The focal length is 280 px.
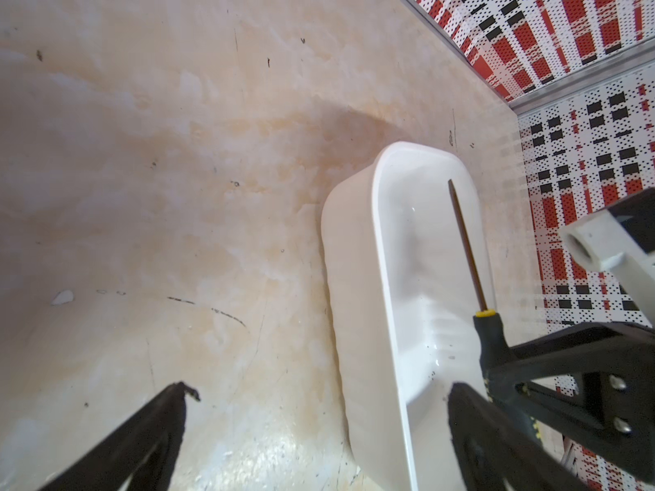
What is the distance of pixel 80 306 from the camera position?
0.121 meters

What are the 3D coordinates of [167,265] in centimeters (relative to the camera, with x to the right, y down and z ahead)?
(-9.0, 1.0, 14.9)

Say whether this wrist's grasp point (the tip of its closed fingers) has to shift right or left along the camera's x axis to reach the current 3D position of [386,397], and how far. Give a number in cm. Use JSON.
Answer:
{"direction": "right", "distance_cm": 4.1}

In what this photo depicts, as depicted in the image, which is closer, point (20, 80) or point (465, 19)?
point (20, 80)

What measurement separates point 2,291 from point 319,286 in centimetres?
17.0

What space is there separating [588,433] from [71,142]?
31.1 cm

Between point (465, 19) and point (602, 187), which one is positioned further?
point (602, 187)

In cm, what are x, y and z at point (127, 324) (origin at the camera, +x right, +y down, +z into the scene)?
(-10.0, 3.7, 13.3)

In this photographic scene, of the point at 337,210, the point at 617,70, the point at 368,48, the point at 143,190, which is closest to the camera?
the point at 143,190

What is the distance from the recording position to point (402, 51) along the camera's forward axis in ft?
1.183

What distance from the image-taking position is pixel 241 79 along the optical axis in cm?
19.7

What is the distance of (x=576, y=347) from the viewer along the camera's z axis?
17.3 cm

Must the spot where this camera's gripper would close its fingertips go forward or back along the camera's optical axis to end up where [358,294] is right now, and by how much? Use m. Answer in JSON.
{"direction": "forward", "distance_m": 0.091}

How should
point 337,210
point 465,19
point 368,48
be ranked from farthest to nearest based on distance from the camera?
point 465,19
point 368,48
point 337,210

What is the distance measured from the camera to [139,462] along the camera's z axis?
7.2 cm

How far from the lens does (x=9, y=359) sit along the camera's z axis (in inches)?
4.09

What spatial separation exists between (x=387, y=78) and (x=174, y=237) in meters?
0.297

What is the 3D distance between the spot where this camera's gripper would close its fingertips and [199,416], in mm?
94

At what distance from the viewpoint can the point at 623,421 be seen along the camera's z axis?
0.525ft

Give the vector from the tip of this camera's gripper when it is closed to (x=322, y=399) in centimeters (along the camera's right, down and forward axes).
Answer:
(0.2, 5.8, 11.2)

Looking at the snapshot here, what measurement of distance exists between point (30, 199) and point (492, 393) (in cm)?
28.1

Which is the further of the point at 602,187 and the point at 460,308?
the point at 602,187

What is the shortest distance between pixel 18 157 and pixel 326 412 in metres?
0.226

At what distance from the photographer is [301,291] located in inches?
8.12

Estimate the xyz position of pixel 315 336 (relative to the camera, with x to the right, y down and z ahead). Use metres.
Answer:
(-0.010, 0.064, 0.210)

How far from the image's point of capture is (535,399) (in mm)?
179

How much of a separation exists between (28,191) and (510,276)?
0.600 m
